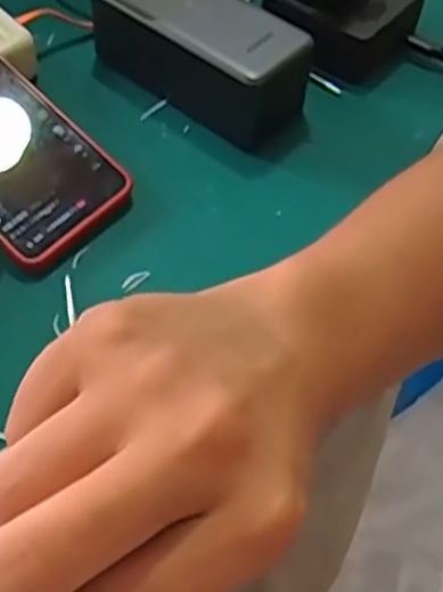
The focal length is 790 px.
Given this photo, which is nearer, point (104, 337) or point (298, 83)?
point (104, 337)

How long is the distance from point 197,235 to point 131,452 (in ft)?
0.873

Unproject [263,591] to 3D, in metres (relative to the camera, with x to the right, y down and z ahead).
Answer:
(0.023, 0.163, 0.437)

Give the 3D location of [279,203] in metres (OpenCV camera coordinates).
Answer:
(0.030, -0.049, 0.430)

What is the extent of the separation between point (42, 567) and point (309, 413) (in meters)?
0.089

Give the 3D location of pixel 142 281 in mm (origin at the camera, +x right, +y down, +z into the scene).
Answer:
(-40, -7, 399)

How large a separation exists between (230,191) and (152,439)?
284 mm

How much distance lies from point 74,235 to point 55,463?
0.244 m

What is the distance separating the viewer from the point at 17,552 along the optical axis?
0.496 feet

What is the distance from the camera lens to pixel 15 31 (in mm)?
459

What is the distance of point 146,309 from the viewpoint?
0.635 ft

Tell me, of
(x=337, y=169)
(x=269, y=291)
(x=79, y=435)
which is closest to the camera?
(x=79, y=435)

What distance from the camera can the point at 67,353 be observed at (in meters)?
0.189

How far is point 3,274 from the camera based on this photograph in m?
0.388

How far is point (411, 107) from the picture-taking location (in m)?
0.478

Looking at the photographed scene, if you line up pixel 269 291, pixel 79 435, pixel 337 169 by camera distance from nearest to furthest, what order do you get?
1. pixel 79 435
2. pixel 269 291
3. pixel 337 169

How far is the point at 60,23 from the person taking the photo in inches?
19.45

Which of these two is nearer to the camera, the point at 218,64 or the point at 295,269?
the point at 295,269

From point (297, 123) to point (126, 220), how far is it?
121mm

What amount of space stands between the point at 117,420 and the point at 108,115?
1.054 feet

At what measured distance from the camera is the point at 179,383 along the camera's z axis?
0.583 ft

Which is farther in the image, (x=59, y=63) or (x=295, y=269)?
(x=59, y=63)

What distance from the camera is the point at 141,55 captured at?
45.8 cm
